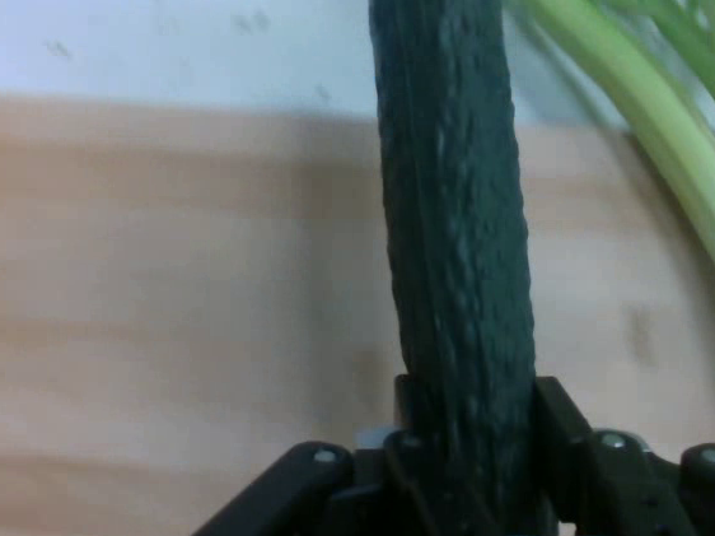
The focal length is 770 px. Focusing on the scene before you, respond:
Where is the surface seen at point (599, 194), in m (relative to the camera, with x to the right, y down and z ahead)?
(0.091, -0.028, 0.291)

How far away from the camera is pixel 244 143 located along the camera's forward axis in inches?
12.01

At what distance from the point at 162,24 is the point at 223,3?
0.03 m

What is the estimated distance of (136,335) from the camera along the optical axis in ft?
0.93

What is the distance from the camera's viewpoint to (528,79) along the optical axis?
314 mm

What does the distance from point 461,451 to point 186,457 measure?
14.2 cm

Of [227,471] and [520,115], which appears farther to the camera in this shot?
[520,115]

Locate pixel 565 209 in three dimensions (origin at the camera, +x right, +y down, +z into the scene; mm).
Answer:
(78, -22, 290)

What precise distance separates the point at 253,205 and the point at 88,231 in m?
0.06

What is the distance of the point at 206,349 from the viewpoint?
11.03 inches

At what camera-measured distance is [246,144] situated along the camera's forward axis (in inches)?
12.00

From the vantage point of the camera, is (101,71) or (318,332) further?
(101,71)

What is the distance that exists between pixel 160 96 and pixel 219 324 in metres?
0.10

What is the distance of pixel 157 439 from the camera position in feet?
0.89

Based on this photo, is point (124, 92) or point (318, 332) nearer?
point (318, 332)

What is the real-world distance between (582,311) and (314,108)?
13.2 cm

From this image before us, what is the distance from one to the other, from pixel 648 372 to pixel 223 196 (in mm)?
169

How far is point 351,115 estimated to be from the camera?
1.008ft

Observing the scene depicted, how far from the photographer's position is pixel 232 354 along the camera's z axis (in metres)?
0.28

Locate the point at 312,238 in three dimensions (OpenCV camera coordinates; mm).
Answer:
(-17, -11, 292)

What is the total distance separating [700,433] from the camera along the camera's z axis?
10.37 inches
